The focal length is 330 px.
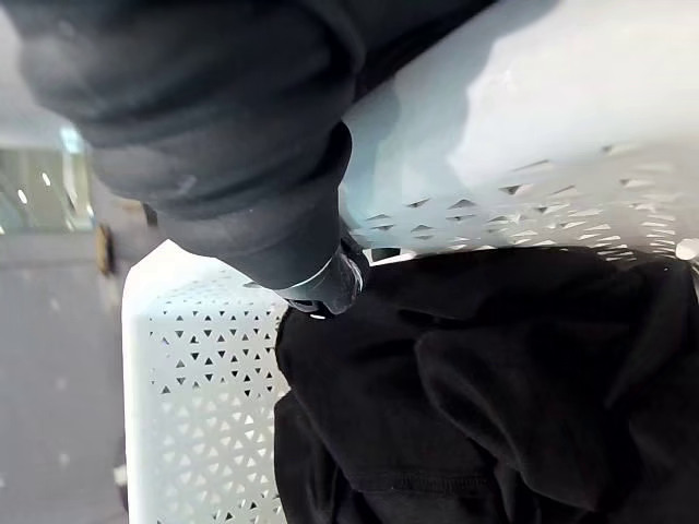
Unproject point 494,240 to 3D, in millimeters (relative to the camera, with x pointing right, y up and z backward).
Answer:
(56, 12, -121)

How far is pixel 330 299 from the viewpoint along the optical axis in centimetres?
9.6

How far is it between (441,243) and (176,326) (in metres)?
0.178

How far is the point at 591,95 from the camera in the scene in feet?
0.167

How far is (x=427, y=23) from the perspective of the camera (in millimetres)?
54

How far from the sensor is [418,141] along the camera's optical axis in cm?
7.0

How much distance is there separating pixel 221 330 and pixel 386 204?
0.589 ft

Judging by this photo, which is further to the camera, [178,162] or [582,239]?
[582,239]

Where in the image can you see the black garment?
[492, 393]

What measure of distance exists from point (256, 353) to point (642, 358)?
21.0 centimetres

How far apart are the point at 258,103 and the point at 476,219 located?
2.81 inches

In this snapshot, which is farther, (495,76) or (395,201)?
(395,201)

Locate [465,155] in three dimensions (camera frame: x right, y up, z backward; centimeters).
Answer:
(2.6, 2.5, -6.8)

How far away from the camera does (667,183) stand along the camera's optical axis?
0.218 ft

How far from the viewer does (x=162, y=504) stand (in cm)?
19.9

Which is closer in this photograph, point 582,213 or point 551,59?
point 551,59

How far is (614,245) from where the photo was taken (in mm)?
114

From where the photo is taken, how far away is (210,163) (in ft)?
0.162
